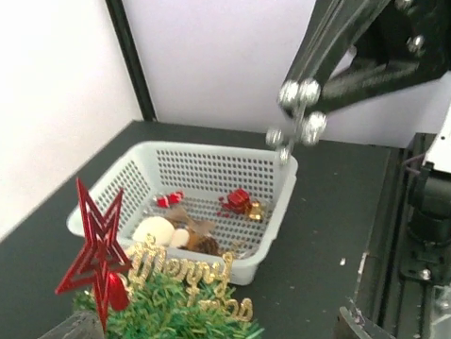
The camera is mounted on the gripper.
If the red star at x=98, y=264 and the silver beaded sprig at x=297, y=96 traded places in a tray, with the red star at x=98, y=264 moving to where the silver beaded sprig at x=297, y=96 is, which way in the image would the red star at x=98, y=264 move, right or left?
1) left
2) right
2)

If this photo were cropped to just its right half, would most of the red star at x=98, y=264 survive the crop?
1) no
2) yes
1)

